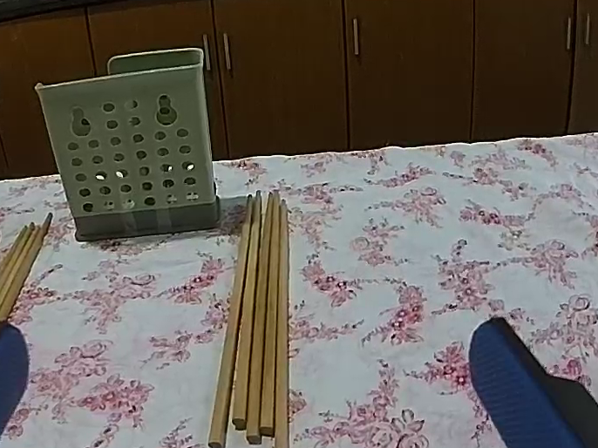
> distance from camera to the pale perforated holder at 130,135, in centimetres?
42.0
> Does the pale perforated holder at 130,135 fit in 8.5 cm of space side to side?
no
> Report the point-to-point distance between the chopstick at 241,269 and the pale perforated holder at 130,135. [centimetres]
13.8
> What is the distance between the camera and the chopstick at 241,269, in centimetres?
39.4
